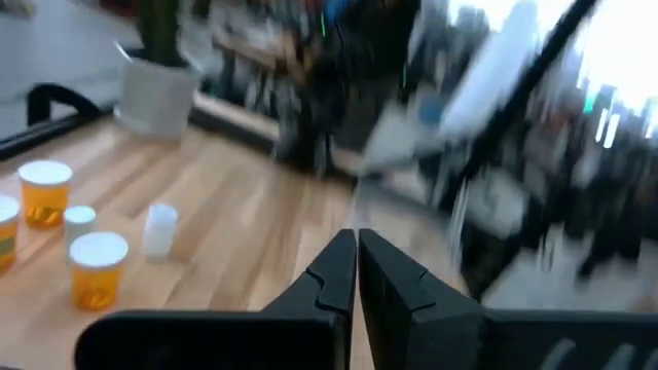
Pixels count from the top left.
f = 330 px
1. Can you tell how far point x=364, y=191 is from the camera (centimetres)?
about 79.5 centimeters
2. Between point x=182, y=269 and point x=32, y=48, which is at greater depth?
point x=32, y=48
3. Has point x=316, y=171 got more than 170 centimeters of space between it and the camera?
no
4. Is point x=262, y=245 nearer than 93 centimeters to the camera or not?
yes
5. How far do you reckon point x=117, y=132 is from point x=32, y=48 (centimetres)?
about 307.1 centimeters
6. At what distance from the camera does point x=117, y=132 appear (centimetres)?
about 59.9 centimeters
